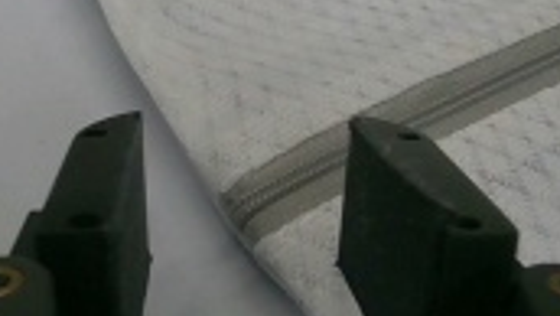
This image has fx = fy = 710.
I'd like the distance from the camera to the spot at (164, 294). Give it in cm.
12.5 cm
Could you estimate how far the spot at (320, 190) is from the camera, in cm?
12.2 cm
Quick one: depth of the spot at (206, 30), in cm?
15.6 cm
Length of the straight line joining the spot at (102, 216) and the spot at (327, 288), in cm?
5.1 cm
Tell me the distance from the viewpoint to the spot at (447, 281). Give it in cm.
7.8 cm
